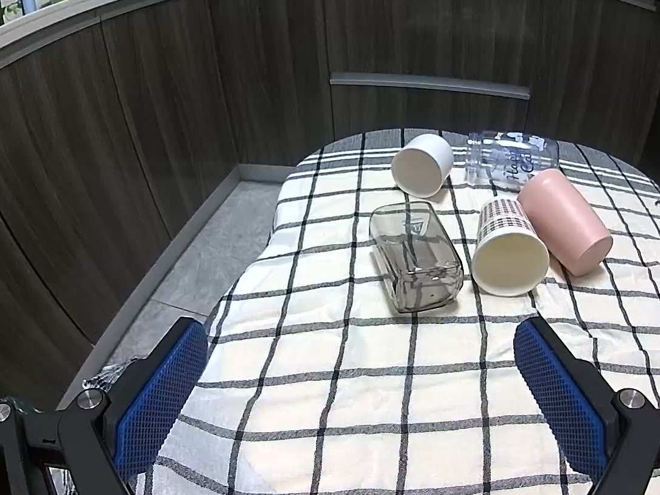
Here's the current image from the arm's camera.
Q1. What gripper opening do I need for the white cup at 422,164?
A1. 6.5 centimeters

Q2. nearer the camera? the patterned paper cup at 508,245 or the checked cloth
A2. The checked cloth

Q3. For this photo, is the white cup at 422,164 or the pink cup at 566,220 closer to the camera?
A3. The pink cup

